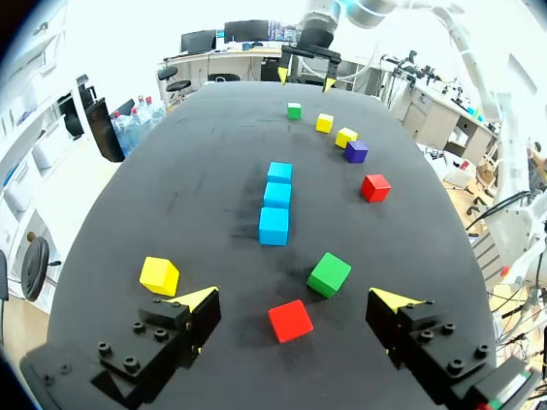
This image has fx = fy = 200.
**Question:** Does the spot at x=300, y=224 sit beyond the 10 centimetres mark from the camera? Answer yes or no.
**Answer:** Yes

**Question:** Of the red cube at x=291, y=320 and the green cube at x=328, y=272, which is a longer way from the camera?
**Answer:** The green cube, it's more distant.

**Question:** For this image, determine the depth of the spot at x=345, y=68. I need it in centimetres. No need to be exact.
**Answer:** It's about 230 centimetres away.

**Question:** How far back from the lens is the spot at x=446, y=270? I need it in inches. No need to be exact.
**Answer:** The spot at x=446, y=270 sits about 8 inches away.

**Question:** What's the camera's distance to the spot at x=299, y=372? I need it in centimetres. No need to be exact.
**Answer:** That's 14 centimetres.

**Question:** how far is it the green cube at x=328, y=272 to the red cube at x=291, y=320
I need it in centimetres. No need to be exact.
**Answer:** About 6 centimetres apart.

